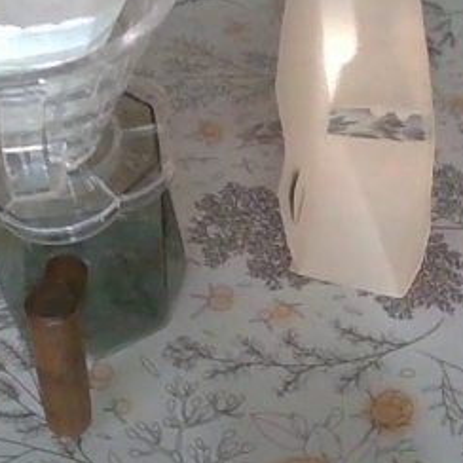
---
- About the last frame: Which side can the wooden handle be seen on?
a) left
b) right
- a
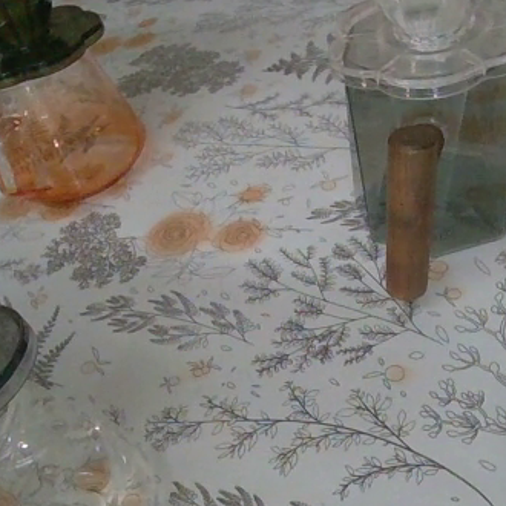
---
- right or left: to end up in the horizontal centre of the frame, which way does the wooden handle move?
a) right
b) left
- b
